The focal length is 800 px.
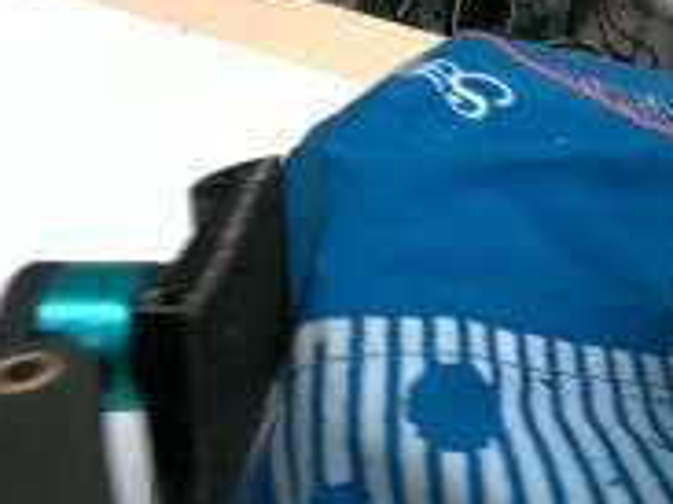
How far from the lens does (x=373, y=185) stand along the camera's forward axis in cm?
9.5

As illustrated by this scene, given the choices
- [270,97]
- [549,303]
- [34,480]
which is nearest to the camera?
[34,480]

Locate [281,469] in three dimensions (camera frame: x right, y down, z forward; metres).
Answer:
(-0.005, 0.020, 0.076)

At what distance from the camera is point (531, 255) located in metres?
0.094

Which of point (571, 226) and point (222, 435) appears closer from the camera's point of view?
point (222, 435)

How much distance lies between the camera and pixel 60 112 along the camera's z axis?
0.277 metres

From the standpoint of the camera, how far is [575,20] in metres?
1.581

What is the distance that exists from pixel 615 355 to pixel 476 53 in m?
0.073

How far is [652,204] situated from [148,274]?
6.5 cm

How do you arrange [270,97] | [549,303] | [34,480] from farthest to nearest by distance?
[270,97]
[549,303]
[34,480]

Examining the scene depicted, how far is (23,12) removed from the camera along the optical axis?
1.096 ft

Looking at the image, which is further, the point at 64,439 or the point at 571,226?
the point at 571,226

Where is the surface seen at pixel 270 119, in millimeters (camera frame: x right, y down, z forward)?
(-22, -45, 271)

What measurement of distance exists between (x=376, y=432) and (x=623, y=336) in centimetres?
3.0

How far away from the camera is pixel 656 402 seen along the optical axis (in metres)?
0.083

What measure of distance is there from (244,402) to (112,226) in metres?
0.163

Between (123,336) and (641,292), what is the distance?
5.8 cm

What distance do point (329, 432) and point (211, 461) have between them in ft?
0.043

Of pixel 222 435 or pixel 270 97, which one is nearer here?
pixel 222 435

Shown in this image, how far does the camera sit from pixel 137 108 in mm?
278

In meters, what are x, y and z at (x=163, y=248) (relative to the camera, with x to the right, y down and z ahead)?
(-0.047, -0.001, 0.226)

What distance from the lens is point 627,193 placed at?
10.5 cm

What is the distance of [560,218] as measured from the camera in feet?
0.378
